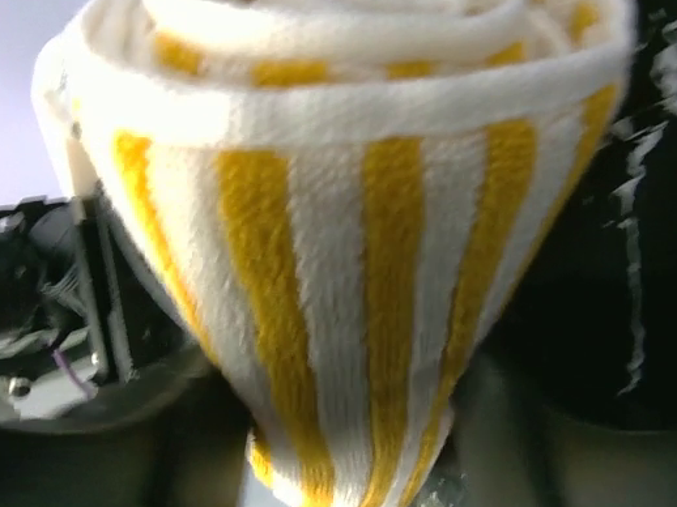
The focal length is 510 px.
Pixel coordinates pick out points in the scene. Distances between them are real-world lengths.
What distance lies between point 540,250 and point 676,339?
0.033 meters

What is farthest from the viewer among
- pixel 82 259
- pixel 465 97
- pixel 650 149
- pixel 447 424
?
pixel 82 259

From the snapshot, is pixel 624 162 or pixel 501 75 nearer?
pixel 501 75

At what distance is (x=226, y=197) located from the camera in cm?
6.7

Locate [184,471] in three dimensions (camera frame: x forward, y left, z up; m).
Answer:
(0.081, 0.024, -0.034)

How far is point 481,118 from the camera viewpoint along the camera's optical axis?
0.062 meters

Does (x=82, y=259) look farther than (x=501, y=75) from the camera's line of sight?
Yes

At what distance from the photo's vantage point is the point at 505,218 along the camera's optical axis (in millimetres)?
73

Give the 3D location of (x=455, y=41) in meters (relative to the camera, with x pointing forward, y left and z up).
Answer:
(0.068, -0.016, 0.029)

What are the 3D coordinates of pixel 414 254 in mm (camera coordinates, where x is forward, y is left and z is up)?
(73, -11, 0)

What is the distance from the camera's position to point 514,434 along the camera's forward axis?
0.082 m

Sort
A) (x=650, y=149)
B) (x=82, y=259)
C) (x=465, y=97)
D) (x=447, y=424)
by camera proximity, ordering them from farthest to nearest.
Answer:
(x=82, y=259), (x=447, y=424), (x=650, y=149), (x=465, y=97)

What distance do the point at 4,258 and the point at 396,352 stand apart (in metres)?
0.229

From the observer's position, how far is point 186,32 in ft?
0.223

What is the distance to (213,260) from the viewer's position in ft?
0.245

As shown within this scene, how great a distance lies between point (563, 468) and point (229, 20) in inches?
2.76

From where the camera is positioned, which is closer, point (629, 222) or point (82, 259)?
point (629, 222)

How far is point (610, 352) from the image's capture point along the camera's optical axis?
10.6 cm

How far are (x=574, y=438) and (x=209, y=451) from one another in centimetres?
6.3

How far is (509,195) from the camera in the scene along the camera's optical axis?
6.9 centimetres

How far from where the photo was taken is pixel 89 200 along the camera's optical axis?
0.199m

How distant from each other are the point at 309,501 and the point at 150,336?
0.111 metres
